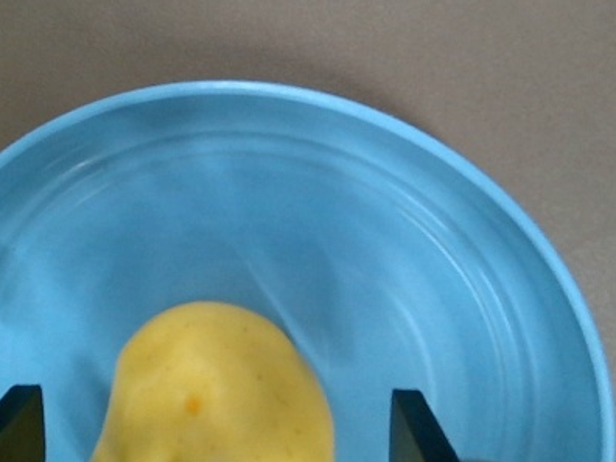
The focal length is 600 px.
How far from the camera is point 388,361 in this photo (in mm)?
174

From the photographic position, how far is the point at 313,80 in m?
0.163

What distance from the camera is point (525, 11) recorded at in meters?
0.158

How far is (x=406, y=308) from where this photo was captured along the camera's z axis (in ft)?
0.555

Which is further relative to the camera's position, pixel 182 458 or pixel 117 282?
pixel 117 282

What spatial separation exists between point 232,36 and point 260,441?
4.04 inches

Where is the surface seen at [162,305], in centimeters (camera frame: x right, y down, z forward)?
(-4.2, 2.1, 17.1)

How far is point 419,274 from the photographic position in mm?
166

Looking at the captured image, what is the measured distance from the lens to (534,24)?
15.9cm

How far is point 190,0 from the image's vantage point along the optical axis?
0.157 metres

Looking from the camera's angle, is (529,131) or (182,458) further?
(529,131)

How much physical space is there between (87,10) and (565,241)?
14.8 centimetres

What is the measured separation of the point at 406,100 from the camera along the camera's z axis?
0.164 m

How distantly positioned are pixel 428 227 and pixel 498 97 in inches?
1.60

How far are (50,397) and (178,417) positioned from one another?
6.3 centimetres

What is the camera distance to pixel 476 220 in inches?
6.08

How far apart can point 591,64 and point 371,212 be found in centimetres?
7.0

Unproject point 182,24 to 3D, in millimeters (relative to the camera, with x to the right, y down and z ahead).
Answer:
(-34, -57, 159)

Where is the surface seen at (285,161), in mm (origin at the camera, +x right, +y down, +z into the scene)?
(-6, -18, 155)
